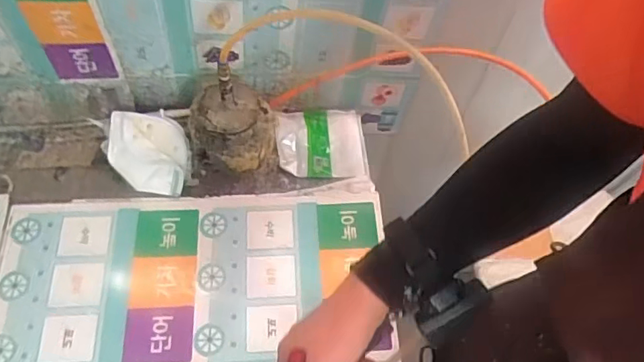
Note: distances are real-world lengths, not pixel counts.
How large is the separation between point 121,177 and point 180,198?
9.8 centimetres

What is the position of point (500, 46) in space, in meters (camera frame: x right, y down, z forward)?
(0.260, -0.196, 0.760)

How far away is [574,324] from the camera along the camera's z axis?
0.320 meters

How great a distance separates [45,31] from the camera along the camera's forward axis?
2.282ft

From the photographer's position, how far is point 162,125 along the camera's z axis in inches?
31.22

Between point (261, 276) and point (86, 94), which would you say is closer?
point (261, 276)

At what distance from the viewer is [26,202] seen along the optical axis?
0.764 metres

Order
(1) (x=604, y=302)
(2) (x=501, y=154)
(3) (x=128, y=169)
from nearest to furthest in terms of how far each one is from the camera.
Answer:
(1) (x=604, y=302) < (2) (x=501, y=154) < (3) (x=128, y=169)

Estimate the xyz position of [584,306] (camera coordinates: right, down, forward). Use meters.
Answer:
(0.157, 0.075, 0.312)

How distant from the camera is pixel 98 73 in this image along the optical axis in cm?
76.7

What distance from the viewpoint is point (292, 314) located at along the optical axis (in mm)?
701

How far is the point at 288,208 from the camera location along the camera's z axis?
0.779 metres

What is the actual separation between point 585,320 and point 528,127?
199mm

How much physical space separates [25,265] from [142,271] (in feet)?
0.517

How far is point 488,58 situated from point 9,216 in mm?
733

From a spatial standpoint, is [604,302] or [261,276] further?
[261,276]

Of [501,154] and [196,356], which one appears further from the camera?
[196,356]

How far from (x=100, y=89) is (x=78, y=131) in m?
0.081

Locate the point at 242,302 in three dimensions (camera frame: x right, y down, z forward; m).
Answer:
(-0.108, 0.165, 0.706)

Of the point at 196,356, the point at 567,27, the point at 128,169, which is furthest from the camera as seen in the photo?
the point at 128,169

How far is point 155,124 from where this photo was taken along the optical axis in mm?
791

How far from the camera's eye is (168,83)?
801 mm

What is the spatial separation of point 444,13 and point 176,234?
494 millimetres
